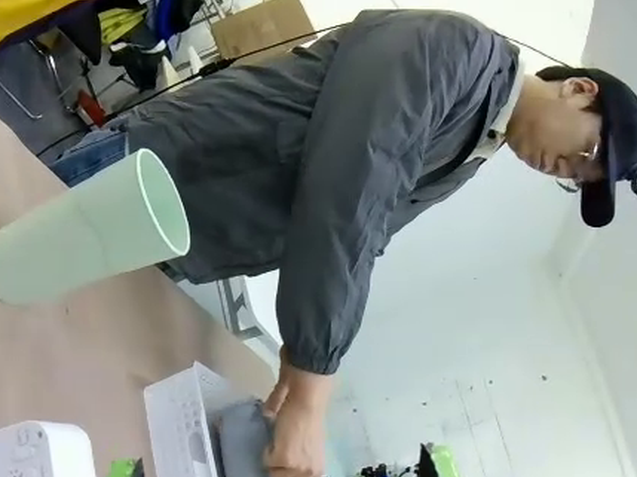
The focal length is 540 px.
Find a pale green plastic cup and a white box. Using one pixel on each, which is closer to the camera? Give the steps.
Pale green plastic cup: pixel (121, 222), depth: about 37.3 cm
White box: pixel (184, 401), depth: about 59.7 cm
Compare the depths: 37.3 < 59.7
Answer: pale green plastic cup
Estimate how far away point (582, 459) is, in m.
3.020
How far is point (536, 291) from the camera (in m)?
3.479
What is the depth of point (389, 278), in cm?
360.5
